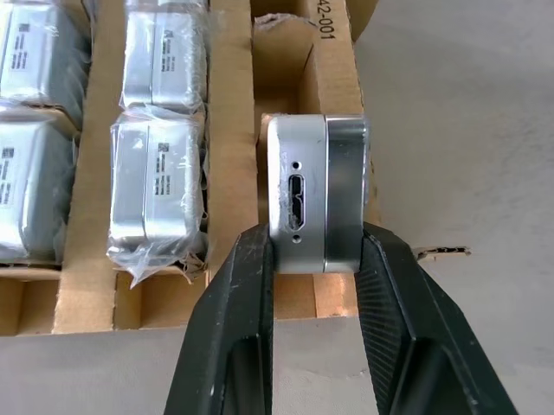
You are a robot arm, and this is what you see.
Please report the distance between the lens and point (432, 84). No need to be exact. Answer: 19 centimetres
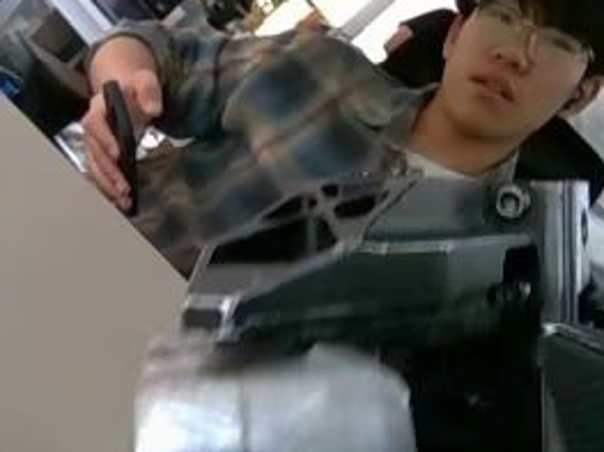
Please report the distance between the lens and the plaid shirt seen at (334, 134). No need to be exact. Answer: 100 centimetres
